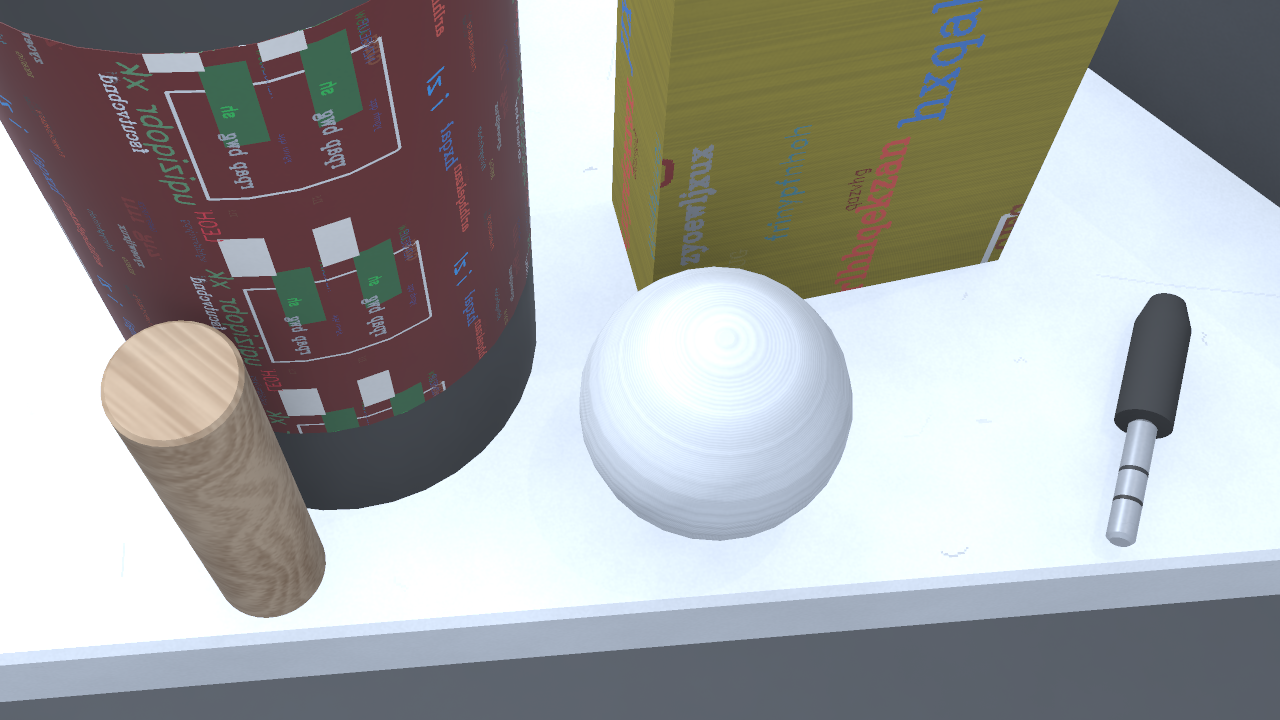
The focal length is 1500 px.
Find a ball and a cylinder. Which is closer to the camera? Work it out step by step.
Ball: at (715, 403), depth ≈ 28.4 cm
Cylinder: at (215, 463), depth ≈ 24.9 cm
Compare the depths: 24.9 < 28.4
Closer to the camera: cylinder
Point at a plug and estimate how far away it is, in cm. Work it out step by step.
Location: (1147, 404)
Edge pixels: (1115, 414), (1173, 425)
Apparent size = √((1173 - 1115)² + (425 - 414)²) = 59 px
Real size ≈ 1.3 cm
Depth = focal length × real size / apparent size = 1500 × 1.3 / 59 = 33.1 cm
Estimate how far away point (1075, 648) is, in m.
1.198
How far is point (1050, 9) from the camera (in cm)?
27.9
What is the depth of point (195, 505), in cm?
26.1
